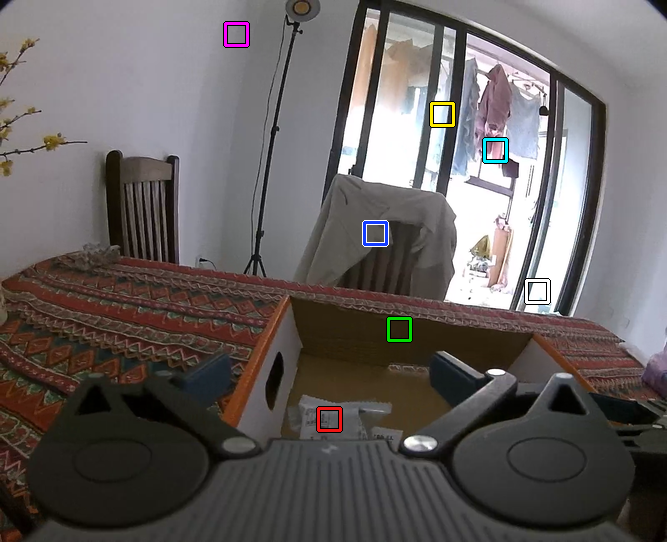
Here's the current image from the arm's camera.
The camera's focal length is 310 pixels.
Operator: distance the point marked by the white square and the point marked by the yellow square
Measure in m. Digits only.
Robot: 1.74
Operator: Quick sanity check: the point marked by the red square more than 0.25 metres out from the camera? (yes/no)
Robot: no
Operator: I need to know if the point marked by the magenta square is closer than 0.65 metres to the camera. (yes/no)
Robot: no
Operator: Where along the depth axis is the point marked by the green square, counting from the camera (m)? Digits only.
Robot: 0.35
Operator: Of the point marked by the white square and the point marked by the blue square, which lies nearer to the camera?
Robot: point marked by the blue square
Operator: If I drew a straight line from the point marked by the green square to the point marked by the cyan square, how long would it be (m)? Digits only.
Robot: 3.27
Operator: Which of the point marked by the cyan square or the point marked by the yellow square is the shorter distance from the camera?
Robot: point marked by the yellow square
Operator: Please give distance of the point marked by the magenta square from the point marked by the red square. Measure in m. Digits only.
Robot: 1.71
